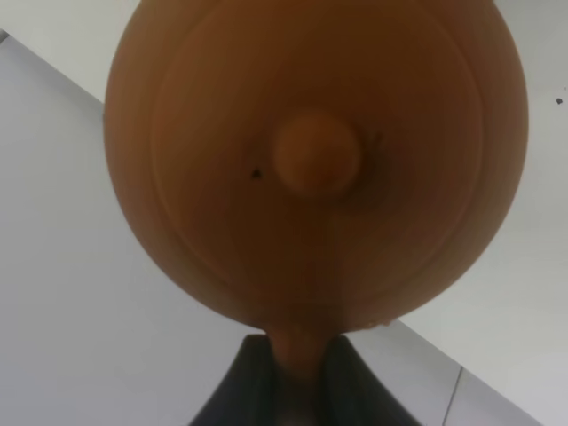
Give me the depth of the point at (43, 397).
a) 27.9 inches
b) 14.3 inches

b

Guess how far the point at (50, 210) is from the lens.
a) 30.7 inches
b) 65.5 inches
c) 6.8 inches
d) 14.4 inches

d

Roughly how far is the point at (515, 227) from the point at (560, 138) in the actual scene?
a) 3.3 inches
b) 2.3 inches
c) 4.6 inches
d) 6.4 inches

b

